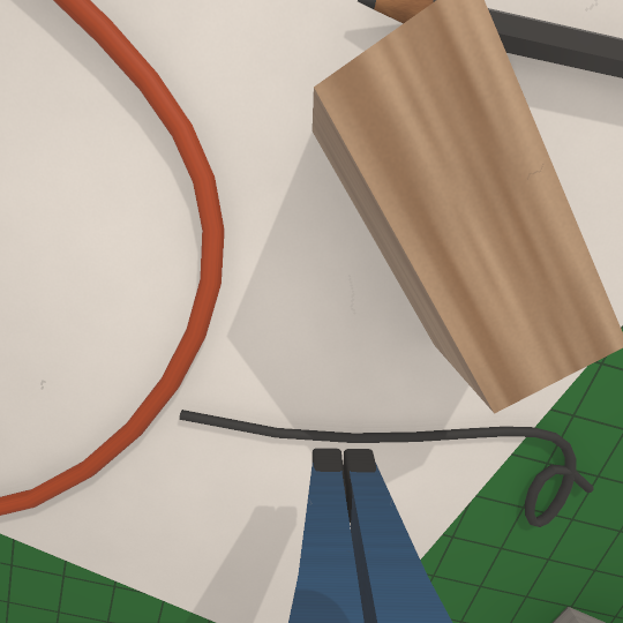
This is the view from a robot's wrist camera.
<question>The pencil near [533, 37] vs the point at [467, 553]: is the first one farther from the camera? (yes/no)</question>
<answer>no</answer>
<question>How far does the point at [315, 163] sit from the point at [568, 584]? Give it in inches. Roughly is fine. Tell me briefly.</question>
<answer>Best guess: 8 in.</answer>
<question>In this picture, how far from the camera is the block near [466, 202]? Give it in inches. Roughly is fine. Tell me briefly.</question>
<answer>Roughly 3 in.</answer>
<question>For the point at [315, 163] and the point at [568, 584], which is farther from the camera? Answer in a sentence.</question>
<answer>The point at [568, 584] is the more distant one.</answer>
<question>In this picture, how far from the camera is the point at [32, 239]? Give it in inches. Roughly is fine. Tell me briefly.</question>
<answer>Estimated at 5 in.</answer>
<question>What is the distance between the camera and the point at [42, 460]? Give it in inches. Roughly is fine. Answer in a sentence.</question>
<answer>It's about 6 in away.</answer>
<question>Distance of the point at [89, 565] from the lens? Give it in inches. Roughly is fine. Answer in a sentence.</question>
<answer>Its depth is about 6 in.</answer>
